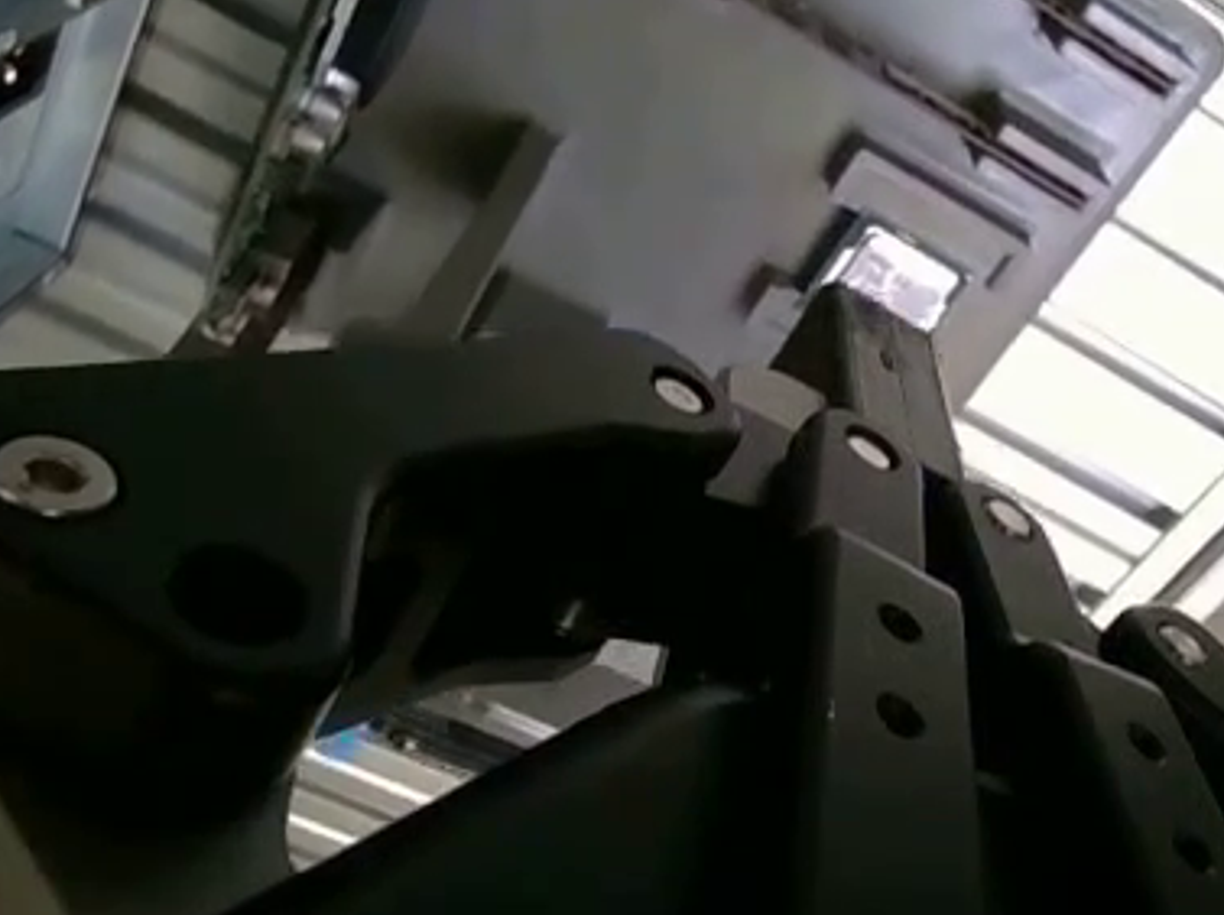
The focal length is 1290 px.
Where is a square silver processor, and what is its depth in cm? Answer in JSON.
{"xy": [884, 267], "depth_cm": 35.7}
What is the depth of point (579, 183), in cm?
35.8
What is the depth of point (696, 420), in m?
0.111
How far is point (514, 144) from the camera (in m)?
0.352
